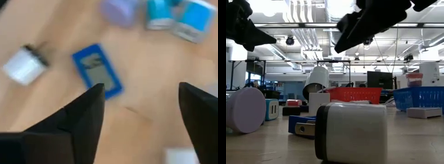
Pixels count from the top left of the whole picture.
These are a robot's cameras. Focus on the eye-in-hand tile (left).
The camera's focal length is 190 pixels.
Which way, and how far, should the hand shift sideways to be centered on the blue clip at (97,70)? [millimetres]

left 44 mm

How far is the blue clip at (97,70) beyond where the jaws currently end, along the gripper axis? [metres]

0.098 m

